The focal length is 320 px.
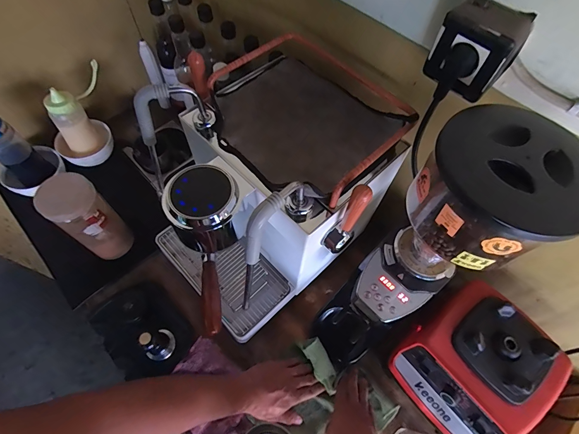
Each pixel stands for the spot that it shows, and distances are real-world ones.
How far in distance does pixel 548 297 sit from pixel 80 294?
4.913ft

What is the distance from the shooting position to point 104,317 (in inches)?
24.43

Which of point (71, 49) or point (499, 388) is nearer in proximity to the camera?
point (499, 388)

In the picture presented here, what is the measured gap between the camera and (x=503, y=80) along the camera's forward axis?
38.8 centimetres

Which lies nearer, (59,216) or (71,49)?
(59,216)

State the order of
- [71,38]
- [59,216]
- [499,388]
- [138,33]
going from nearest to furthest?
[499,388] → [59,216] → [71,38] → [138,33]

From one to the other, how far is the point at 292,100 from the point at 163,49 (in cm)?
42.8

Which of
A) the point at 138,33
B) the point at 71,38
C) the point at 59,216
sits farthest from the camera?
the point at 138,33

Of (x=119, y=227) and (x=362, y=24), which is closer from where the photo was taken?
(x=362, y=24)

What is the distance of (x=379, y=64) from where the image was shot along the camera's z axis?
0.51 m

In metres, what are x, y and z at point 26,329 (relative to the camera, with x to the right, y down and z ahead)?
(-1.030, 0.439, 1.237)

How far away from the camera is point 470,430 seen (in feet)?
1.63

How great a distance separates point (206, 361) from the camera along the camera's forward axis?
2.001ft

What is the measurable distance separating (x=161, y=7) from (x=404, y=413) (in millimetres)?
947

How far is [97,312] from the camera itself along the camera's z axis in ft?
2.09

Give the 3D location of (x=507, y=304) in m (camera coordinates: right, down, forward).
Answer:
(0.345, 0.139, 0.501)

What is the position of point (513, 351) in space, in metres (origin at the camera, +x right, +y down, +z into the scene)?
(0.339, 0.204, 0.478)

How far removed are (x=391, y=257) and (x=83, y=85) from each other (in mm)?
785

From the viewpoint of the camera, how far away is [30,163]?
0.70m

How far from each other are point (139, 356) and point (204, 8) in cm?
72.7

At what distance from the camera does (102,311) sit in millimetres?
626

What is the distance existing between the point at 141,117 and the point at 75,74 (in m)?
0.42

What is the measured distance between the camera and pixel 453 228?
305 mm
